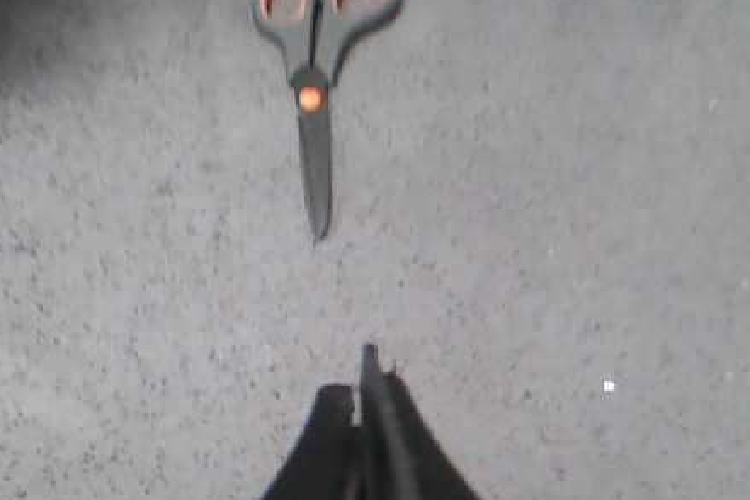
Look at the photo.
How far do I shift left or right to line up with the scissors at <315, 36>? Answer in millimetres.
24 to the left
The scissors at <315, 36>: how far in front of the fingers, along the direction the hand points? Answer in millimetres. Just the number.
337
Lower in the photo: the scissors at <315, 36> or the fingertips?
the fingertips
